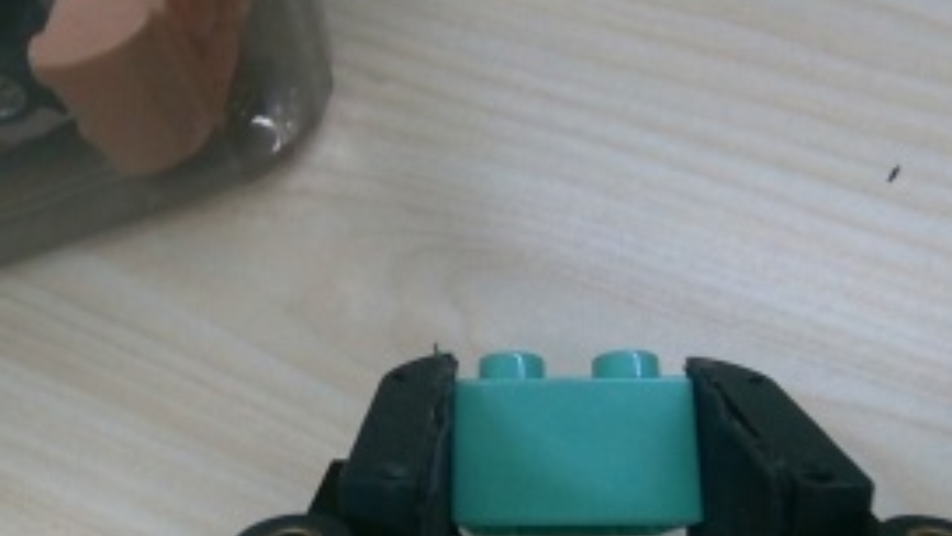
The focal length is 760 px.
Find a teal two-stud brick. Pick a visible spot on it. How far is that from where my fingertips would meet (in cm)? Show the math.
Where the fingertips would meet: at (566, 411), depth ≈ 11.2 cm
Teal two-stud brick: at (572, 450), depth ≈ 9.4 cm
Forward = object depth - fingertip depth = 9.4 - 11.2 = -1.8 cm
Right of the fingertips ≈ -0.1 cm
Down from the fingertips ≈ 0.4 cm
Total distance = sqrt(forward^2 + right^2 + down^2) = sqrt((-1.8)^2 + (-0.1)^2 + 0.4^2) = 1.8 cm
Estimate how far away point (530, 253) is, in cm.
15.9
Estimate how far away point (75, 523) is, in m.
0.144
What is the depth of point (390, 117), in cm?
17.0
